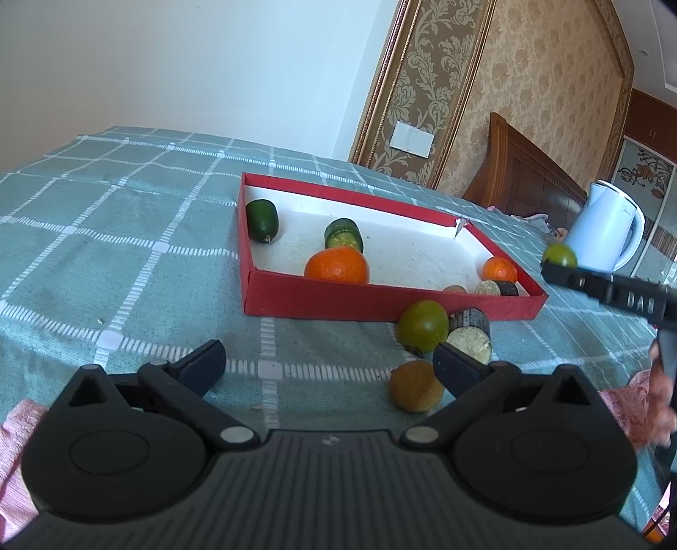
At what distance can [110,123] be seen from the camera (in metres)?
0.626

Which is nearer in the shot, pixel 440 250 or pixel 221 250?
pixel 221 250

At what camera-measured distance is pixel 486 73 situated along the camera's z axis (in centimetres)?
98.2

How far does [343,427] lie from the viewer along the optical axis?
5.51 inches

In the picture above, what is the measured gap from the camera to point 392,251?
333 mm

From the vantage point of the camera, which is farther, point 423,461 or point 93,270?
point 93,270

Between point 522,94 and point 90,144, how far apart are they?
162.8cm

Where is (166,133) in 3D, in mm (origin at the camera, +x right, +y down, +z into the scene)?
(-336, -274, 542)

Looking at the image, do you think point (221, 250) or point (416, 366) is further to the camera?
point (221, 250)

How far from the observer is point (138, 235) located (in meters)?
0.224

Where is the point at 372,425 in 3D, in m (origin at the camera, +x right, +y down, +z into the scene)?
(0.022, 0.080, 0.145)

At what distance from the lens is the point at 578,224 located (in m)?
0.531

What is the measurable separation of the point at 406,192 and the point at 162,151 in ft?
1.581

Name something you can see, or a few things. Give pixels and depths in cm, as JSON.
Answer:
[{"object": "counter", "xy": [105, 219], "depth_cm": 22.8}, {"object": "brown fruit", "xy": [414, 387], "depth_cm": 15.1}, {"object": "red tray", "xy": [381, 302], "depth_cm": 20.6}]

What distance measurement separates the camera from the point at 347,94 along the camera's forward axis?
87.8cm

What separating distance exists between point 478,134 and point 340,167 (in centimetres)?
85.8

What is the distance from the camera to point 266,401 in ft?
0.463

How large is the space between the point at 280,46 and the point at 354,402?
2.935 feet
